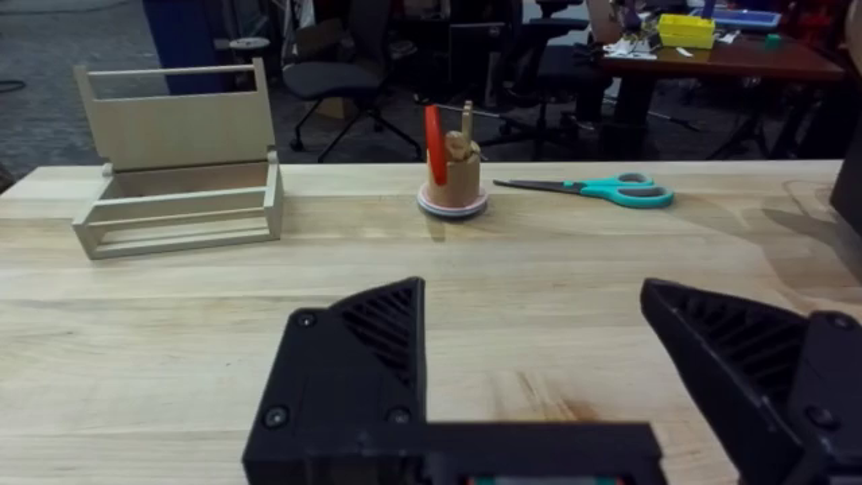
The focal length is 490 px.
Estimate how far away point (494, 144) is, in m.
2.699
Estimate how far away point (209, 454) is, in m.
0.316
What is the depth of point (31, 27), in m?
5.293
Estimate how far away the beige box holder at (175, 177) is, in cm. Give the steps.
True span ≈ 17.9 cm
Edges: (109, 161), (276, 155)
Apparent span = √((276 − 109)² + (161 − 155)²) = 167 px
Depth = focal length × true span / apparent span = 490 × 17.9 / 167 = 52.5 cm
